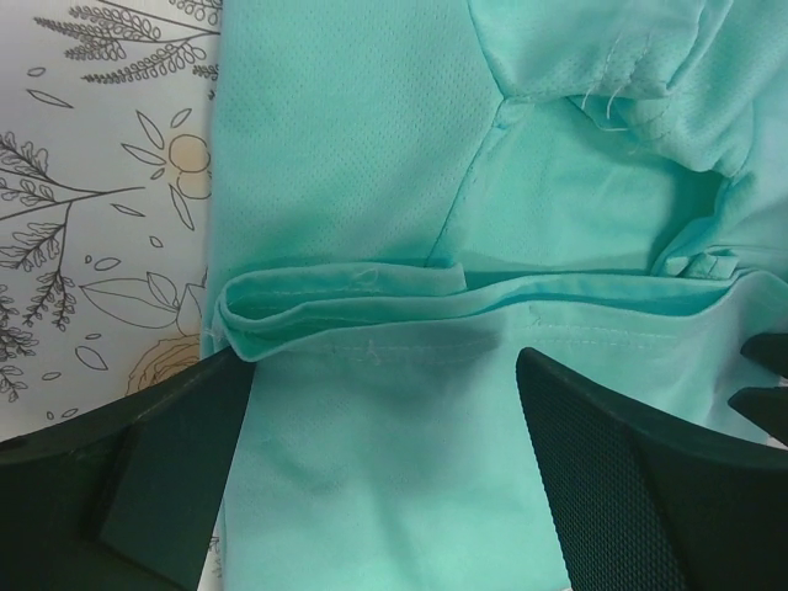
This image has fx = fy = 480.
How far is it, along the gripper's heading, from the fingertips to the cloth near <458, 184> (centimeters)? Roughly is fine. Reply in plain English.
The remaining forward travel before the fingers are even with the cloth near <458, 184> is 4 cm.
How far is the cloth near <458, 184> laterally from where the fingertips are (centimeters)? Roughly is fine. Reply in plain English.
Compared with the fingertips, the cloth near <458, 184> sits off to the side by 2 cm to the right.
